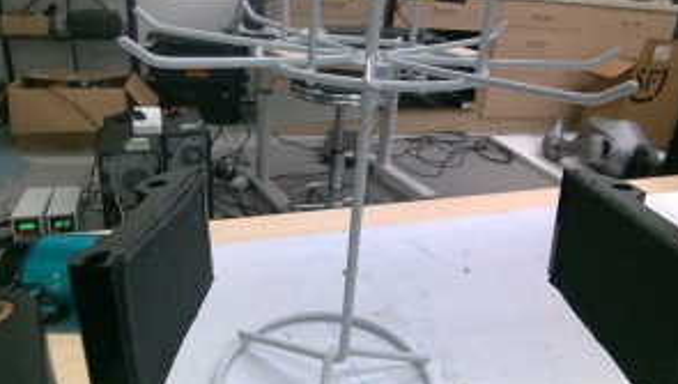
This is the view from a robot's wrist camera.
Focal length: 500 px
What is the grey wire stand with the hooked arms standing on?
It is standing on a table with a white covering.
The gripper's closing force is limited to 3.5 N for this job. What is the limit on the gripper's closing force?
The gripper's closing force is limited to 3.5 N.
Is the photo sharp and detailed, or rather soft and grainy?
Soft and grainy
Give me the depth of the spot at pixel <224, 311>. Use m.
0.372 m or so.
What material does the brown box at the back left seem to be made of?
Cardboard
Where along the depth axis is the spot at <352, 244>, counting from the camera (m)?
Estimated at 0.257 m.
